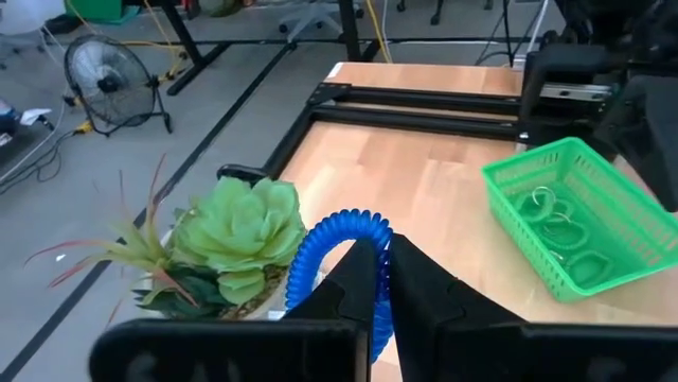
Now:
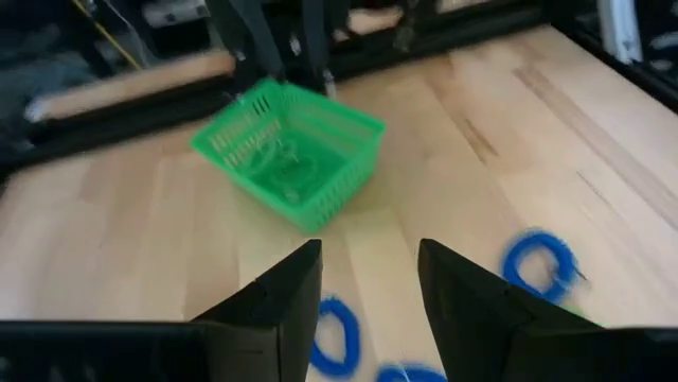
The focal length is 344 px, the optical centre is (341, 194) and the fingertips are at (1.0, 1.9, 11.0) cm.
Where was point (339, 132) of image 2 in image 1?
[631, 221]
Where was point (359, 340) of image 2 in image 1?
out of view
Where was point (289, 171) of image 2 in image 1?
[554, 228]
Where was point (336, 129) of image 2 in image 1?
[627, 217]
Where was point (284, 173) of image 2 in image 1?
[548, 228]
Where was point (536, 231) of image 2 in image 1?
out of view
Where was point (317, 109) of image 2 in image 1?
[608, 181]
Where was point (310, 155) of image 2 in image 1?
[583, 225]
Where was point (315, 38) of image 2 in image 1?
out of view
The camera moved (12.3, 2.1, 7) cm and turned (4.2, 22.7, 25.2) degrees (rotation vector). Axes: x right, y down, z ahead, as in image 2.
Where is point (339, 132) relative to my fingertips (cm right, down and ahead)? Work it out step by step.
Match in image 1: (631, 221)
Lens distortion: small
Corrected for the turn = (631, 221) rotated by (-4.2, -22.7, -25.2) degrees = (444, 163)
Disparity in x = 444 - 339 = 105 px
Pixels from centre = 444 - 341 = 103 px
Depth = (focal length × move right - pixels from centre × move ahead) / disparity = (344 × 12.3 - 103 × 7) / 105 = (4231.2 - 721) / 105 = 3510.2 / 105 = 33.4 cm
Right of the camera = (x - centre x) × depth / focal length = (339 - 341) × 33.4 / 344 = -0.2 cm
Down from the camera = (y - centre y) × depth / focal length = (132 - 194) × 33.4 / 344 = -6.0 cm
From the fingertips = (right, down, depth) - fingertips = (-0.2, -6.0, 33.4) - (1.0, 1.9, 11.0) = (-1.2, -7.9, 22.4) cm
Between the fingers? no
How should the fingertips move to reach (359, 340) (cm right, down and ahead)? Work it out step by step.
Match in image 1: out of view, so can't triangulate
Depth ≈ 23.7 cm
Right of the camera = (x - centre x) × depth / focal length = (359 - 341) × 23.7 / 344 = 1.2 cm
Down from the camera = (y - centre y) × depth / focal length = (340 - 194) × 23.7 / 344 = 10.1 cm
From the fingertips = (right, down, depth) - fingertips = (1.2, 10.1, 23.7) - (1.0, 1.9, 11.0) = (0.2, 8.2, 12.7) cm
Between the fingers? no
